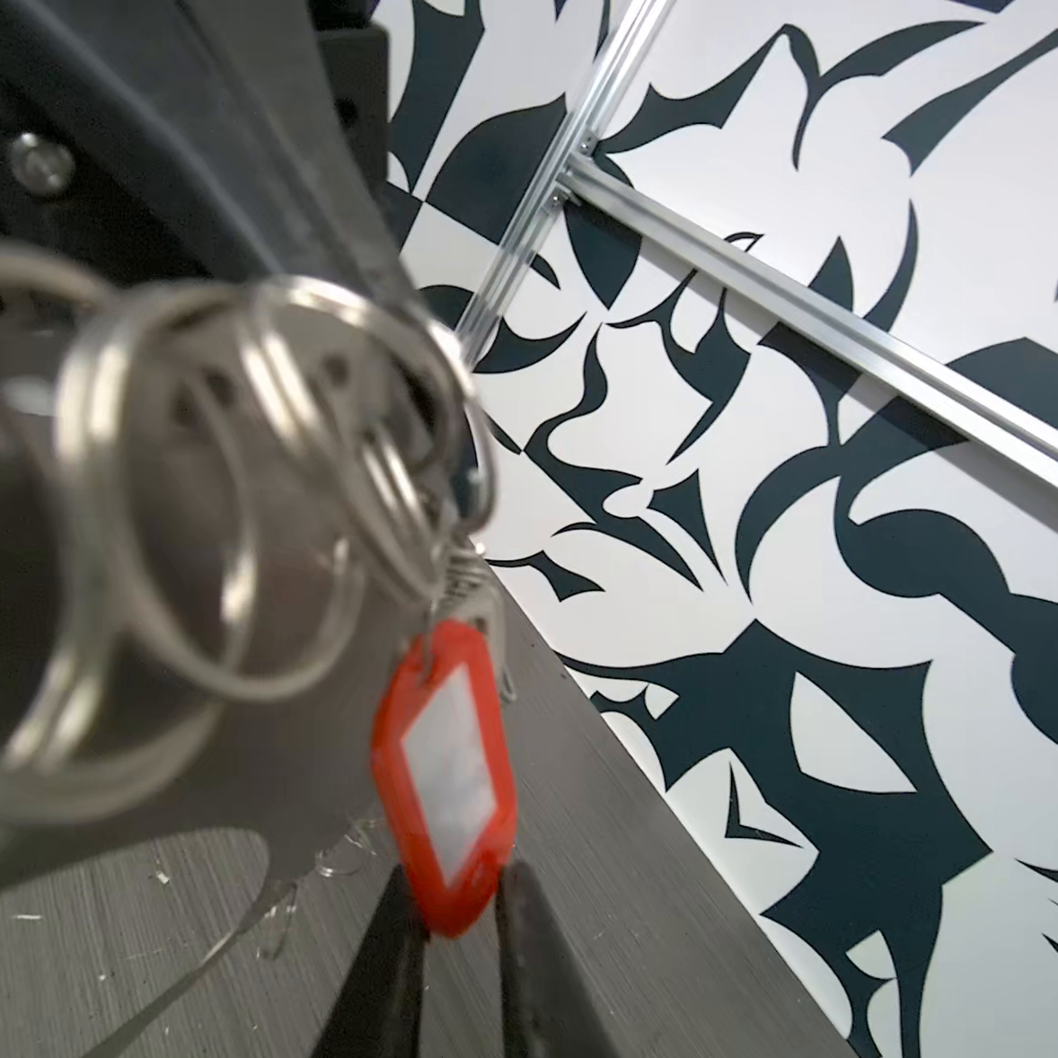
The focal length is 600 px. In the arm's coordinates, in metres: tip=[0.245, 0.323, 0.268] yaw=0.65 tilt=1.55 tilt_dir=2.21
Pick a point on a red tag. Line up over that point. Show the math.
Red tag: at (448, 836)
Going straight down, the gripper lands at: (460, 890)
Error right in the picture ≈ -0.008 m
Error up in the picture ≈ -0.003 m
Picture right, in the arm's axes = (cos(yaw), sin(yaw)) = (cos(0.65), sin(0.65)) = (0.796, 0.605)
Picture up, in the arm's axes = (-sin(yaw), cos(yaw)) = (-0.605, 0.796)
Move = error right × picture right + error up × picture up = -0.008 × (0.796, 0.605) + (-0.003) × (-0.605, 0.796) = (-0.005, -0.007) m
New position = tip + move = (0.245, 0.323) + (-0.005, -0.007) = (0.240, 0.316) m
Length of the move = √((-0.005)² + (-0.007)²) = 0.009 m
Lined up already (within 0.02 m)? 0.009 < 0.02, so yes
